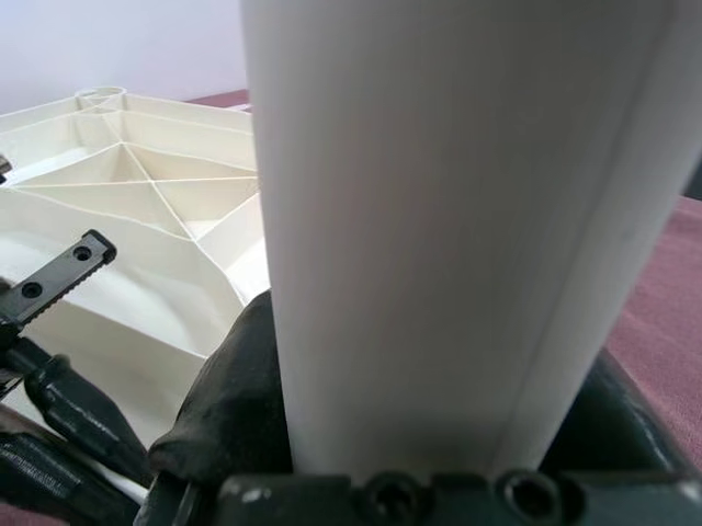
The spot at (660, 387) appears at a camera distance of 9.3 in.
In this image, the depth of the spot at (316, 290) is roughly 2.4 in.
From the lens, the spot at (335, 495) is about 2.2 in away.
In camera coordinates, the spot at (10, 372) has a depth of 5.6 in.
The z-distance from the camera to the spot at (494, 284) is 2.2 in.
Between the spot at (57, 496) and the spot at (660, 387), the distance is 10.9 in.
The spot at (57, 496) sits 5.2 in from the camera.
